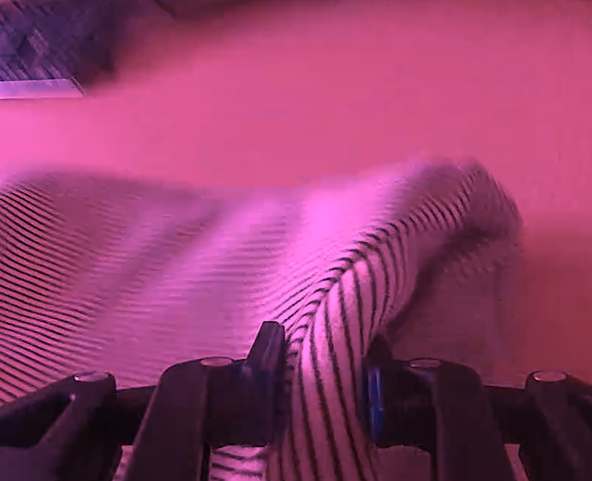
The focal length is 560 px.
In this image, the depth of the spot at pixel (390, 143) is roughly 35.0 centimetres.
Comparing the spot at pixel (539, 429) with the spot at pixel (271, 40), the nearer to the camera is the spot at pixel (539, 429).
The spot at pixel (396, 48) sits 42.4 centimetres from the camera.
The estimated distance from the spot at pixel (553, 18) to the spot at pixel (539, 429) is 41.1 centimetres.
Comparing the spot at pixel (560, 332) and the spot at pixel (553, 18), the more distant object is the spot at pixel (553, 18).
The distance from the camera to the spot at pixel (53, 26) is 54.7 centimetres.
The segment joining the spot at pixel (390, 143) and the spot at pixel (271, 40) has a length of 19.0 centimetres.
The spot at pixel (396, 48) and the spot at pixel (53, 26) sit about 36.2 centimetres from each other.
